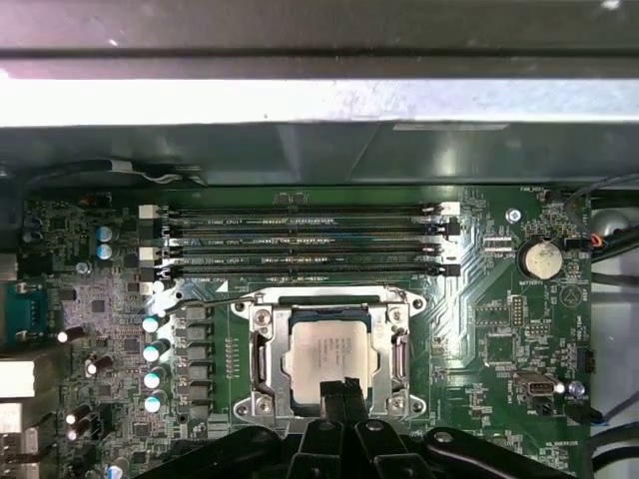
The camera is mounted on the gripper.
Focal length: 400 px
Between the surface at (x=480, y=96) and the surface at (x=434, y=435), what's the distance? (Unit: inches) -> approx. 3.5 in
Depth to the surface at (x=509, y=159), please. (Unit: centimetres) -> approx. 14.2 cm
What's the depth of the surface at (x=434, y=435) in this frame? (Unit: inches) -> approx. 4.3 in
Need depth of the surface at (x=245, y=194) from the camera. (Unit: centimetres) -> approx. 20.8 cm
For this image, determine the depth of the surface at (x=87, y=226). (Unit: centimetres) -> approx. 20.7 cm
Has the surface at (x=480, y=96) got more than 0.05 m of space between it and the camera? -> yes
